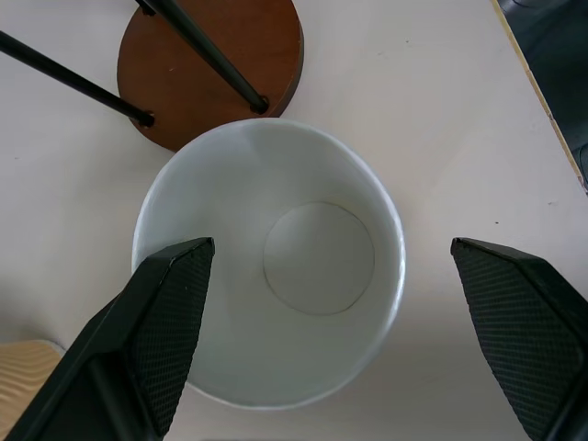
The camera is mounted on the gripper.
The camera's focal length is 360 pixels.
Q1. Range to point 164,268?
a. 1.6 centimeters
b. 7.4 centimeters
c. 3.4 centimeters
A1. b

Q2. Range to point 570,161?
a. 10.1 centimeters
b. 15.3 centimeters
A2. b

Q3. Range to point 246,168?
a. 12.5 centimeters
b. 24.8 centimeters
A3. a

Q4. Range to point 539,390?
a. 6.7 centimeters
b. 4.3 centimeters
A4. a

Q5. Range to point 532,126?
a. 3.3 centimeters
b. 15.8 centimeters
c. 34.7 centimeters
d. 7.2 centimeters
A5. b

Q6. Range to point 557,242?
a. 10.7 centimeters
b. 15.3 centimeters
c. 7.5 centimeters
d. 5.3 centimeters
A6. b

